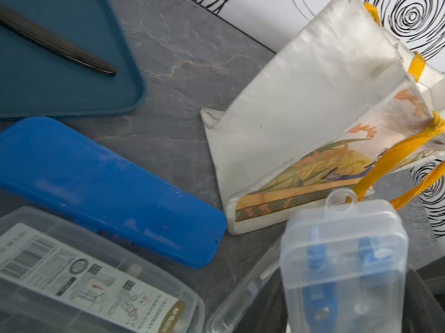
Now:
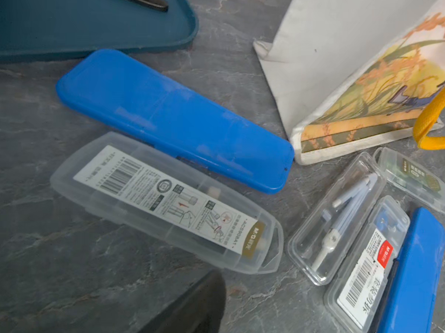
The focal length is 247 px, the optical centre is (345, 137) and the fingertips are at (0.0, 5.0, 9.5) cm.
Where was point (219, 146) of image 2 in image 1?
[147, 220]
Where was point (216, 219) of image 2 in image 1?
[132, 301]
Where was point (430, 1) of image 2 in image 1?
[351, 117]
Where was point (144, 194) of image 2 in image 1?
[53, 277]
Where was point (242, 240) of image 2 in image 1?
[159, 322]
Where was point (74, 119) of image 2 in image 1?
out of view
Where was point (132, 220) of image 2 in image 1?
[30, 309]
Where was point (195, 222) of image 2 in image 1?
[107, 306]
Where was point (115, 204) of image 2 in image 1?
[14, 291]
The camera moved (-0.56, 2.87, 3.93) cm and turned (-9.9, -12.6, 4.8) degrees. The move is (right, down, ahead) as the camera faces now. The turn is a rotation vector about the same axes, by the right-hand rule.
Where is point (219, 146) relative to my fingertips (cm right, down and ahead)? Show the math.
Match in image 1: (147, 220)
Lens distortion: small, but non-square pixels can throw off triangulation
Estimated depth ~ 19.7 cm
Right of the camera = (x - centre x) * depth / focal length = (219 - 345) * 19.7 / 247 = -10.0 cm
Down from the camera = (y - centre y) * depth / focal length = (146 - 137) * 19.7 / 247 = 0.7 cm
From the fingertips = (right, down, depth) - fingertips = (-10.0, 0.7, 19.7) - (0.0, 5.0, 9.5) = (-10.0, -4.3, 10.2) cm
Between the fingers? no
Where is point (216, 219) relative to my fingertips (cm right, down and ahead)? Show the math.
Match in image 1: (132, 301)
Lens distortion: small, but non-square pixels can throw off triangulation
Estimated depth ~ 17.2 cm
Right of the camera ~ -9.0 cm
Down from the camera ~ 5.3 cm
From the fingertips = (right, down, depth) - fingertips = (-9.0, 5.3, 17.2) - (0.0, 5.0, 9.5) = (-9.0, 0.3, 7.7) cm
Between the fingers? no
